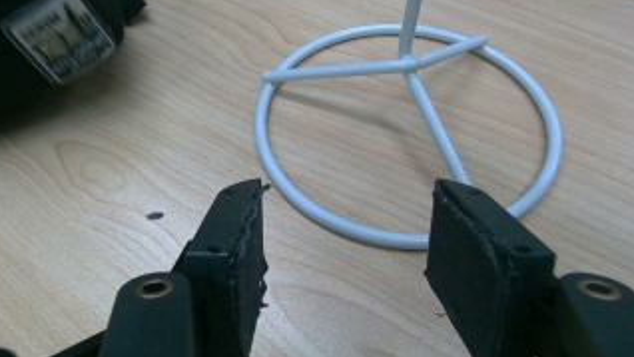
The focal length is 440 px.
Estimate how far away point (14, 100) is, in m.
0.191
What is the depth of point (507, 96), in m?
0.208
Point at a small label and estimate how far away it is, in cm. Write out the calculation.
Location: (56, 30)
Endpoints: (27, 59), (93, 11)
Size in pixels = √((93 - 27)² + (59 - 11)²) = 82 px
True size ≈ 3.4 cm
Distance from the camera = focal length × true size / size in pixels = 440 × 3.4 / 82 = 18.2 cm
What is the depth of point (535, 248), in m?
0.072
